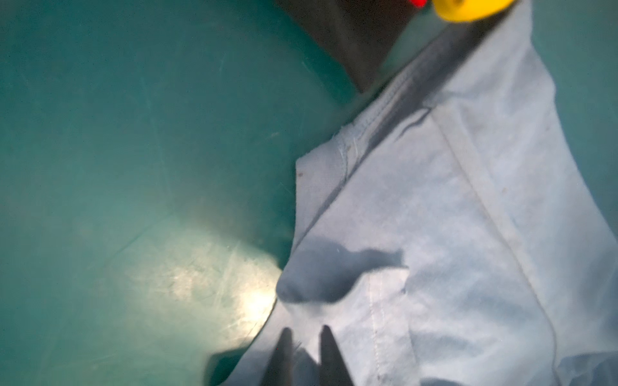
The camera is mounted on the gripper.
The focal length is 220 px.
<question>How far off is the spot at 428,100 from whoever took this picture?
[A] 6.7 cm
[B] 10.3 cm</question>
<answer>B</answer>
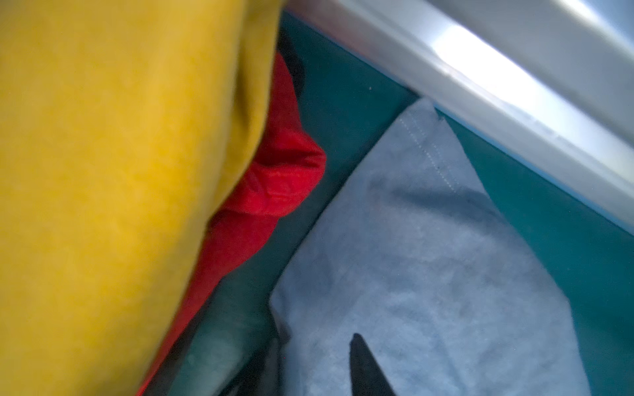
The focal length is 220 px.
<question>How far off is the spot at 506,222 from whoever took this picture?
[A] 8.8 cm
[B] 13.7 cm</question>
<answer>B</answer>
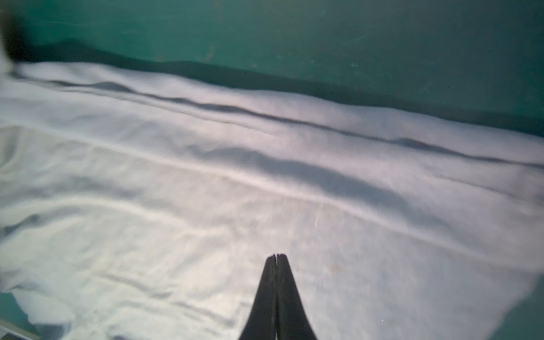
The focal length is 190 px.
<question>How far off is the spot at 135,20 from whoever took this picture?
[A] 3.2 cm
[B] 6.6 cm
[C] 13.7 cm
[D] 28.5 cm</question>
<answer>C</answer>
